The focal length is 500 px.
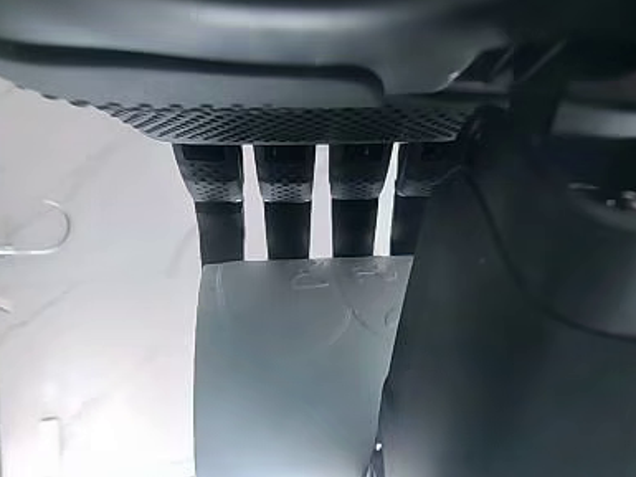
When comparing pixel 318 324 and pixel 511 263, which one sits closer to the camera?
pixel 511 263

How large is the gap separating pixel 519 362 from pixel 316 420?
5.7 cm

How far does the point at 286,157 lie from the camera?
0.133m

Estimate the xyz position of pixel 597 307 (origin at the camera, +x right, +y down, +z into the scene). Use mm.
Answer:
(32, 8, 56)

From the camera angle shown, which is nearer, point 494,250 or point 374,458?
point 494,250

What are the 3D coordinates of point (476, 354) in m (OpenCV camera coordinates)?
(0.021, 0.015, 0.066)

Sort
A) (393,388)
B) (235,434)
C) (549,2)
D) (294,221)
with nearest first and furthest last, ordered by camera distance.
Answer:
(549,2), (393,388), (235,434), (294,221)

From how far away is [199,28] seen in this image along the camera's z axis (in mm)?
54

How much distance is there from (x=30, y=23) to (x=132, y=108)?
1.8 centimetres

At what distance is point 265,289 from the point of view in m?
0.131

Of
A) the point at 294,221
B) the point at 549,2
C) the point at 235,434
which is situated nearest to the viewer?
the point at 549,2

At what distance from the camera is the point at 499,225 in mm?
60

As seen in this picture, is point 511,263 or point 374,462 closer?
point 511,263

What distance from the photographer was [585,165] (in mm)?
55

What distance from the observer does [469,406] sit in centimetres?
6.8

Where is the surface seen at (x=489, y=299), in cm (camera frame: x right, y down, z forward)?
(2.2, 0.8, 6.3)

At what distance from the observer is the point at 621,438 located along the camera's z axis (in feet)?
0.203

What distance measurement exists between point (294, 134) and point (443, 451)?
57 millimetres

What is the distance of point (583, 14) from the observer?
50mm

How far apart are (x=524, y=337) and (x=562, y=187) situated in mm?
19

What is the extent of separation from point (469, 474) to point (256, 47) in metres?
0.063

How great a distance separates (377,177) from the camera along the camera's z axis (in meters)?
0.134
